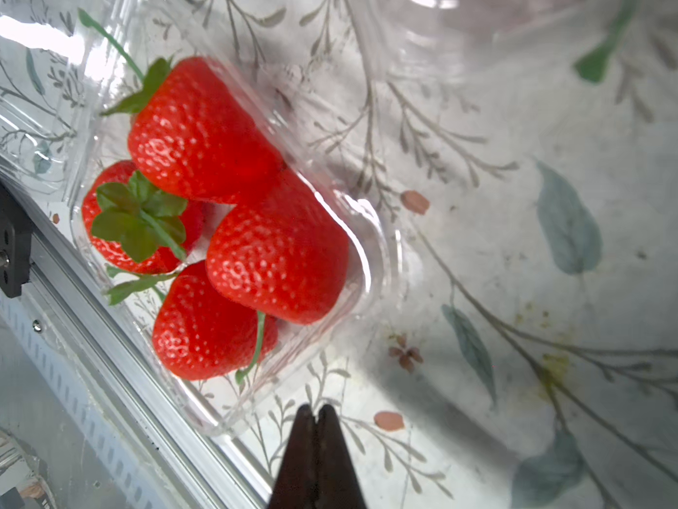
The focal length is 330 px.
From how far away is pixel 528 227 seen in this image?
0.08m

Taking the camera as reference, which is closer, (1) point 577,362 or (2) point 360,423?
(1) point 577,362

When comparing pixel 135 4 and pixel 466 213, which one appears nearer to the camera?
pixel 466 213

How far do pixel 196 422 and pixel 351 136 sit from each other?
15.6 centimetres

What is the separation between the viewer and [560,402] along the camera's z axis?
0.09m

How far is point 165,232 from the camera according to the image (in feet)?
0.34

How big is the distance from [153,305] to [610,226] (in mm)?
180

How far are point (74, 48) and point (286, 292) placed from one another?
6.38 inches

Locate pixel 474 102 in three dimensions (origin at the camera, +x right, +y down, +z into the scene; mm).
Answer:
(34, -36, 82)

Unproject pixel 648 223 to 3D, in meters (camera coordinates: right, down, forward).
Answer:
(0.066, -0.006, 0.074)

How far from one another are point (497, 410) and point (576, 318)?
3.3cm

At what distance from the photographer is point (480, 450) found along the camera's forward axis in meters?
0.10

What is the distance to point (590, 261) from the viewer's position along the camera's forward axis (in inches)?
3.17

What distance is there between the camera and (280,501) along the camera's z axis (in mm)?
64

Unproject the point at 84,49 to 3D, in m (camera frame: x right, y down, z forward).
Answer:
(-0.120, -0.090, 0.143)

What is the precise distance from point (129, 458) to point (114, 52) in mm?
223

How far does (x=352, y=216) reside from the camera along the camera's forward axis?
4.09 inches

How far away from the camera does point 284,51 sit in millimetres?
101

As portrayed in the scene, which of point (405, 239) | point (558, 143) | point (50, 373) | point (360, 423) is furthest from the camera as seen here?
point (50, 373)

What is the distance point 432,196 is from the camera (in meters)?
0.09

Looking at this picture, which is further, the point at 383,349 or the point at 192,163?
the point at 383,349

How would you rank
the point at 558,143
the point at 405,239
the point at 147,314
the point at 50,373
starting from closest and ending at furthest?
the point at 558,143
the point at 405,239
the point at 147,314
the point at 50,373

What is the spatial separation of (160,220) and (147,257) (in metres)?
0.01
